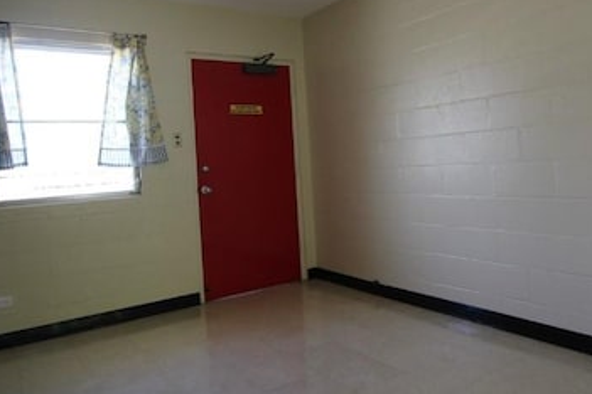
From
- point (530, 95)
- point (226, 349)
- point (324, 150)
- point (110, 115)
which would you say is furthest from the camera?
point (324, 150)

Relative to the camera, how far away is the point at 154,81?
4.26 m

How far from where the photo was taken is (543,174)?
2.77 m

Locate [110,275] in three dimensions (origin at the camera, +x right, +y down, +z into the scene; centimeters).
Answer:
(-148, 62, 419)

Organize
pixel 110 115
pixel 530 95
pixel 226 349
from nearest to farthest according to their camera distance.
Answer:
pixel 530 95
pixel 226 349
pixel 110 115

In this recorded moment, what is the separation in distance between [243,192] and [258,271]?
0.80 meters

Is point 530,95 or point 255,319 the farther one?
point 255,319

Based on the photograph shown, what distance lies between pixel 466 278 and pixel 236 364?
5.54 feet

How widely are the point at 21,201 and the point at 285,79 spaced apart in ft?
8.29

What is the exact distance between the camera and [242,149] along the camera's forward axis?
15.5 feet

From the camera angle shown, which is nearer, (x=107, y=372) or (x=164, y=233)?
(x=107, y=372)

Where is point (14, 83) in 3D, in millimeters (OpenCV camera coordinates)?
(-2031, -851, 3742)

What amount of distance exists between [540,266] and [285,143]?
2.83 meters

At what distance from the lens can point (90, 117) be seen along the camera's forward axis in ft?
13.3

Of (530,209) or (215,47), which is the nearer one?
(530,209)

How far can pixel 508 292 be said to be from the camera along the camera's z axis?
3.11m

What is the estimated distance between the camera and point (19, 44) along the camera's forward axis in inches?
151

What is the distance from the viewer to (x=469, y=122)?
3.20 metres

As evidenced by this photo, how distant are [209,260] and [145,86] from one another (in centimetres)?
165

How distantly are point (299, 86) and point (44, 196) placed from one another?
8.17 feet

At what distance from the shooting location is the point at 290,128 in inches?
196

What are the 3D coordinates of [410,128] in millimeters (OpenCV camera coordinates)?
(937, -555, 3723)

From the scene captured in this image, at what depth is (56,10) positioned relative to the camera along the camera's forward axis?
153 inches
